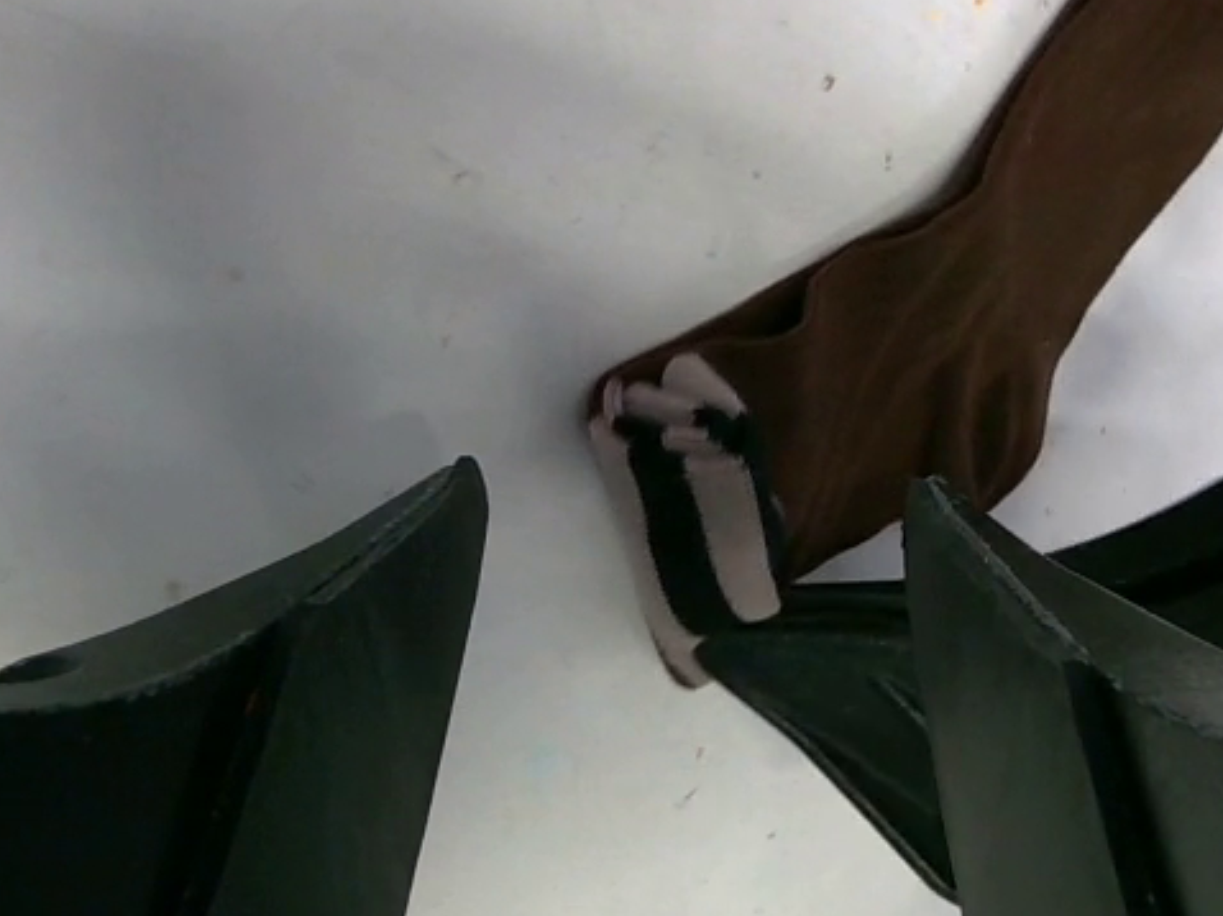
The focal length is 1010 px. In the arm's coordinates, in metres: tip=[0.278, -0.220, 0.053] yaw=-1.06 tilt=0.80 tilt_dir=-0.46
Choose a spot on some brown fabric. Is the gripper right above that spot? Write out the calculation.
Brown fabric: pixel (894, 362)
Where the gripper would land: (542, 386)
Offset right in the picture ≈ 0.086 m
Offset up in the picture ≈ -0.018 m (measured in the arm's xy plane; from this camera angle, the point appears above the landing spot)
Picture right, in the arm's axes = (cos(yaw), sin(yaw)) = (cos(-1.06), sin(-1.06)) = (0.489, -0.872)
Picture up, in the arm's axes = (-sin(yaw), cos(yaw)) = (0.872, 0.489)
Move = offset right × picture right + offset up × picture up = 0.086 × (0.489, -0.872) + (-0.018) × (0.872, 0.489) = (0.026, -0.084) m
Target = tip + move = (0.278, -0.220) + (0.026, -0.084) = (0.304, -0.304) m
Distance to move = √(0.026² + (-0.084)²) = 0.088 m
Lined up (within 0.02 m)? 0.088 ≥ 0.02, so no
